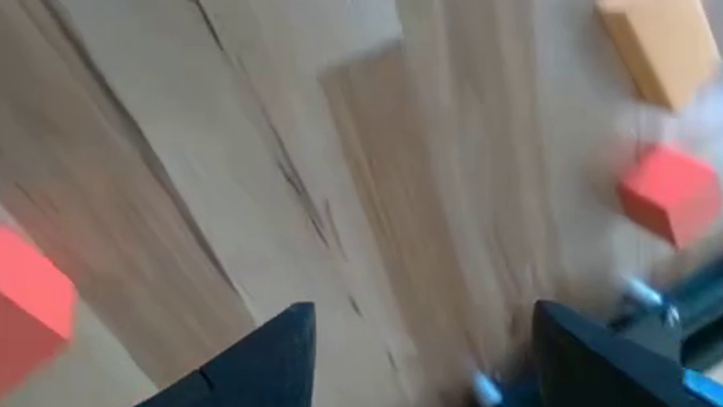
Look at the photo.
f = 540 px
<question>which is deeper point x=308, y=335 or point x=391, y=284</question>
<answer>point x=391, y=284</answer>
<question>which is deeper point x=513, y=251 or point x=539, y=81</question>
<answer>point x=513, y=251</answer>
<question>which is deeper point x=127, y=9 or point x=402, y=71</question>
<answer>point x=402, y=71</answer>
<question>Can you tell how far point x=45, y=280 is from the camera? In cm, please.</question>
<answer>16.0</answer>
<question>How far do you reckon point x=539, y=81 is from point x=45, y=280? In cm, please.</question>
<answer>18.7</answer>
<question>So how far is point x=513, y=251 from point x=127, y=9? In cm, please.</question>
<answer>18.2</answer>
